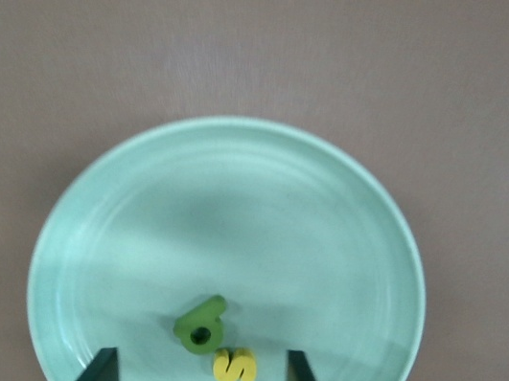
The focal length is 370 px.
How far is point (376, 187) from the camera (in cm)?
16.8
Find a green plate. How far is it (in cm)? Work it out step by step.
Location: (304, 220)
Edges: (28, 288), (425, 288)
Apparent span = 425 - 28 = 397 px
Physical span: about 19.4 cm
Depth = focal length * physical span / apparent span = 370 * 19.4 / 397 = 18.1 cm
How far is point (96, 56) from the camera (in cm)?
18.2
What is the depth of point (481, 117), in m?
0.19
